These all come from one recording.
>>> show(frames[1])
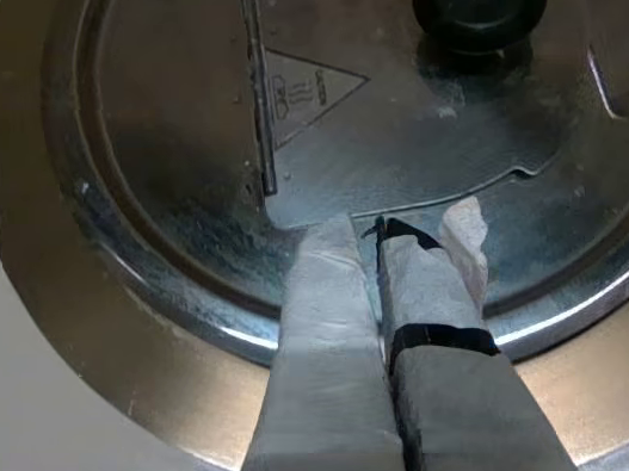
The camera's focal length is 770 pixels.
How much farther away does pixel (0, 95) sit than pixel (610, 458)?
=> about 63 mm
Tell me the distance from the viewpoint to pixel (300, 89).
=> about 272 mm
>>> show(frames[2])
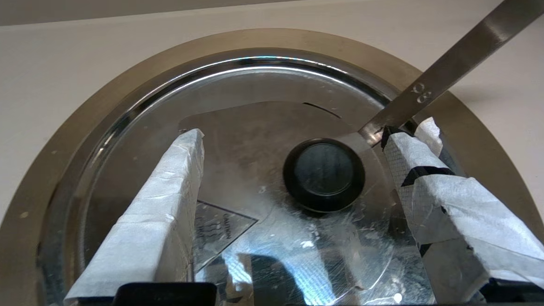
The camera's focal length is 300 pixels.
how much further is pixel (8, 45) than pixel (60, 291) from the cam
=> about 98 mm
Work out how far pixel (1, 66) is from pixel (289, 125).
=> about 231 mm
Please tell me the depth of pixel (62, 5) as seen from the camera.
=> about 247 mm
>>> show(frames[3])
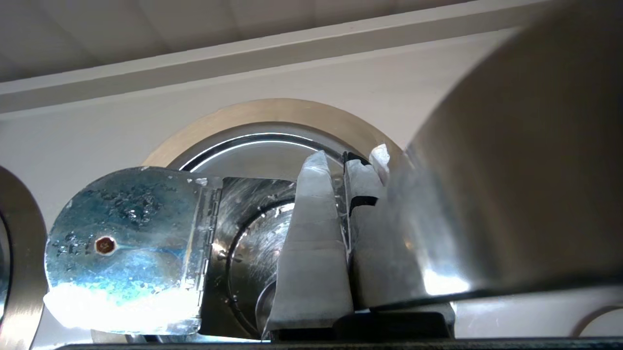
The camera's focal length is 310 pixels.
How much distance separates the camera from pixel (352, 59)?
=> about 317 mm
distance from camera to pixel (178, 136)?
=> about 292 mm
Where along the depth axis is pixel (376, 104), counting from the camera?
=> about 300 mm
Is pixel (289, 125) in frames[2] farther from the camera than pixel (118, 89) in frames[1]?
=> no
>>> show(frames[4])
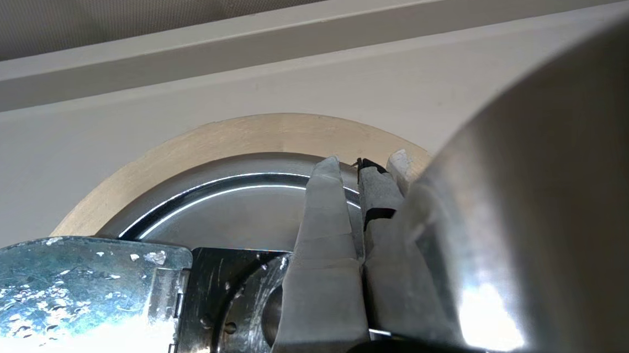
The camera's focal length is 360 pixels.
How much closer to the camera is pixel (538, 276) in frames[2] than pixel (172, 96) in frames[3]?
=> 259 mm
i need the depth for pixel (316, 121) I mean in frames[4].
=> about 215 mm
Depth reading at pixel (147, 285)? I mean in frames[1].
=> about 250 mm
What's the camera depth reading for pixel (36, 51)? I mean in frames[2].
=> about 239 mm
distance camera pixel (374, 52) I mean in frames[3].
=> about 317 mm
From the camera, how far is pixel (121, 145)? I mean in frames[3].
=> about 306 mm
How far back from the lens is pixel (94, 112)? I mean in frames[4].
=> about 237 mm
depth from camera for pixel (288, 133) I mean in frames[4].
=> about 213 mm
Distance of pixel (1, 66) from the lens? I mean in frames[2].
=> about 231 mm
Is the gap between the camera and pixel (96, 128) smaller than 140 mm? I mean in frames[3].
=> no
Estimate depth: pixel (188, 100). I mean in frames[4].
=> about 233 mm
